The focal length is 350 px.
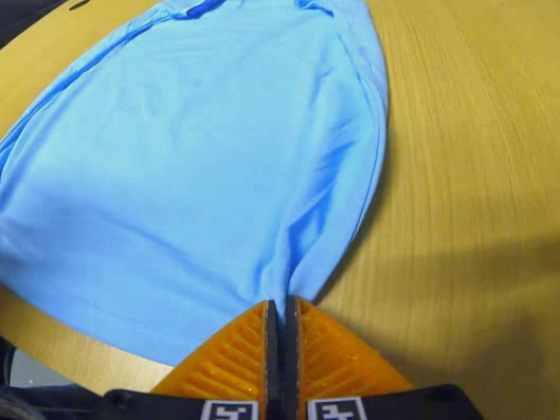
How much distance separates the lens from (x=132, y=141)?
23.6 centimetres

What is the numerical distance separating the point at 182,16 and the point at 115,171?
0.268 meters

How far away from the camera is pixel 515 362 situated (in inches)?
4.95

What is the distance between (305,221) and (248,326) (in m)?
0.076

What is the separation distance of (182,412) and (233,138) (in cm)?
19.4

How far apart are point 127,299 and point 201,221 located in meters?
0.069

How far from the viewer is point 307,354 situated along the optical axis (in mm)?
111

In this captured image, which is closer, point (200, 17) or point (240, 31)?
point (240, 31)

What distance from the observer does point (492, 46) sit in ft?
0.823

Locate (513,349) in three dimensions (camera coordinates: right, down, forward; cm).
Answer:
(11.8, 8.7, 12.9)

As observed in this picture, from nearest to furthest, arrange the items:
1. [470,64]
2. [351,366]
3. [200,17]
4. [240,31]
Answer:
[351,366] < [470,64] < [240,31] < [200,17]

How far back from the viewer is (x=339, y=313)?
0.158m

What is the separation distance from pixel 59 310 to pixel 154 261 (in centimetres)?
7.7

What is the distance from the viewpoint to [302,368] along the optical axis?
0.100 metres

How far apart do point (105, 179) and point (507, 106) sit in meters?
0.310

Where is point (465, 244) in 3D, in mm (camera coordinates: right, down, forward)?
(100, 25, 165)

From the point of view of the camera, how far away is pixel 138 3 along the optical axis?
1.394 feet

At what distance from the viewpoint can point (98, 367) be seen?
0.499ft

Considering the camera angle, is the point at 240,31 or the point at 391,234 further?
the point at 240,31

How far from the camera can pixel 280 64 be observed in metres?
0.264

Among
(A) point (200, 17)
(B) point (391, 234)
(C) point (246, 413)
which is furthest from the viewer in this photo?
(A) point (200, 17)

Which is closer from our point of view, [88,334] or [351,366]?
[351,366]

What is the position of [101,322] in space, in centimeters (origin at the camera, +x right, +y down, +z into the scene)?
(-10.1, 7.7, 16.7)
